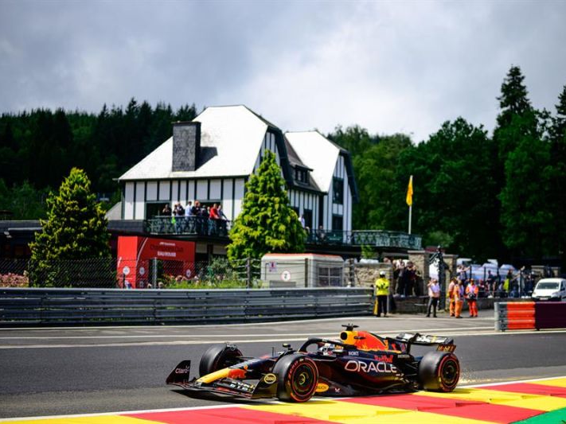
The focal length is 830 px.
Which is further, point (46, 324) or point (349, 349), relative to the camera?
point (46, 324)

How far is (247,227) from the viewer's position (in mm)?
44675

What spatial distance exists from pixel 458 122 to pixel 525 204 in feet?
39.1

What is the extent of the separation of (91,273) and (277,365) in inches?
605

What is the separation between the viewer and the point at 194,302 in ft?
78.4

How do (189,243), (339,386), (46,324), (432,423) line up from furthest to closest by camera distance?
(189,243) → (46,324) → (339,386) → (432,423)

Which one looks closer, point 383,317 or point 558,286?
point 383,317

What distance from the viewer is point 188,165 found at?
52.9m

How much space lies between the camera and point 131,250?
31116 mm

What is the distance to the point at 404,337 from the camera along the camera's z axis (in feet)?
39.2

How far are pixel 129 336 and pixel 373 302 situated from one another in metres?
14.2

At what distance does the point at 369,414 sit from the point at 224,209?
142ft

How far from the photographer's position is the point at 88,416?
8534mm

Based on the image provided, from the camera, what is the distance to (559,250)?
73465 mm

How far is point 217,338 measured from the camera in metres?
19.4

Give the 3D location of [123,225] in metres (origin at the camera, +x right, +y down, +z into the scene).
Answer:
(-9.83, 0.84, 51.12)

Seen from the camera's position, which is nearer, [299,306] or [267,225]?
[299,306]

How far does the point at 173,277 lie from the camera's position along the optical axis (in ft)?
90.9

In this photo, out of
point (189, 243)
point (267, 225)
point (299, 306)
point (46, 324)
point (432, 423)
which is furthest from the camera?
point (267, 225)

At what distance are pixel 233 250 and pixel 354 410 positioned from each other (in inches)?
1392

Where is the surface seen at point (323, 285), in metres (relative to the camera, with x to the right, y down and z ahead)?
(1.54, 2.82, 31.41)

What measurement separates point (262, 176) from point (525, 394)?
33.8m

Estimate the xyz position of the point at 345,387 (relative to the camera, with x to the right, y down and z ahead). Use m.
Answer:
(0.82, 2.29, 10.79)
